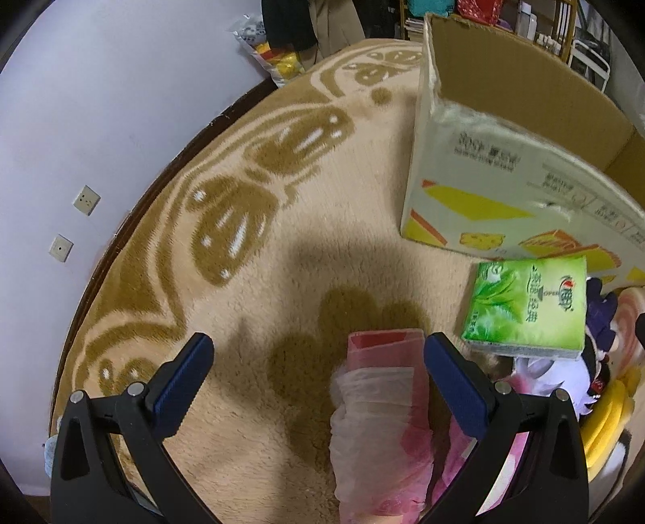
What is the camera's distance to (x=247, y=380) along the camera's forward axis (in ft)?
0.46

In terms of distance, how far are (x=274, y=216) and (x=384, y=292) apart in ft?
0.33

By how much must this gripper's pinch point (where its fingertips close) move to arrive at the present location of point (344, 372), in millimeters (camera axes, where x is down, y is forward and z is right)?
(30, 6, 15)

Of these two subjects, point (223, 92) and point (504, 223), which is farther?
point (223, 92)

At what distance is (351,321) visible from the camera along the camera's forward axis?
0.15 meters

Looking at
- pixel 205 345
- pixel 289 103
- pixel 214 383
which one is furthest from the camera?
pixel 289 103

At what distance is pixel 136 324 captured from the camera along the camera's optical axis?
0.602ft

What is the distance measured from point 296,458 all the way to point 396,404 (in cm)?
7.3

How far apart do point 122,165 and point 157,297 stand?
2.752ft

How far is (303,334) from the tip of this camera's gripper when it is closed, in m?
0.02

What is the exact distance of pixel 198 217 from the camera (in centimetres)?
20.8

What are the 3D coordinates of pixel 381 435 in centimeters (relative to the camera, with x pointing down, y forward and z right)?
(8.6, 9.9, 3.1)

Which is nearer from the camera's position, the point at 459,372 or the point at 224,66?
the point at 459,372

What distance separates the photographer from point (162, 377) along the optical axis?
6.8cm

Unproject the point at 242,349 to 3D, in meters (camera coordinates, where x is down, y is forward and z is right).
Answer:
(0.056, 0.151, -0.050)

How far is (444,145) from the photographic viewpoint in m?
0.07

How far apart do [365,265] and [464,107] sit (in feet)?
0.39

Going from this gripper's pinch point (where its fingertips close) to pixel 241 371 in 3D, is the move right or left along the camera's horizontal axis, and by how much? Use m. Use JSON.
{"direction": "left", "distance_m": 0.050}

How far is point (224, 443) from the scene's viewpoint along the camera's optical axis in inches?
4.94

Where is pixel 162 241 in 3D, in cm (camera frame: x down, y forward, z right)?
(-2.1, 21.2, -15.6)

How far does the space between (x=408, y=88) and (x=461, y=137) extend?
0.711 feet

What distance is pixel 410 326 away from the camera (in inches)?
5.64

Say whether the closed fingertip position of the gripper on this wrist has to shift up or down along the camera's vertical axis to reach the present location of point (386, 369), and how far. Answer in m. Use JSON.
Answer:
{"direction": "down", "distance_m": 0.020}

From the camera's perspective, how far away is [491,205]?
0.300 ft

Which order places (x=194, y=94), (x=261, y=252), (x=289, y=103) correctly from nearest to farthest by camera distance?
1. (x=261, y=252)
2. (x=289, y=103)
3. (x=194, y=94)

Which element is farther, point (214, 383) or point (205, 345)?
point (214, 383)

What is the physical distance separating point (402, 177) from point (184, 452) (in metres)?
0.27
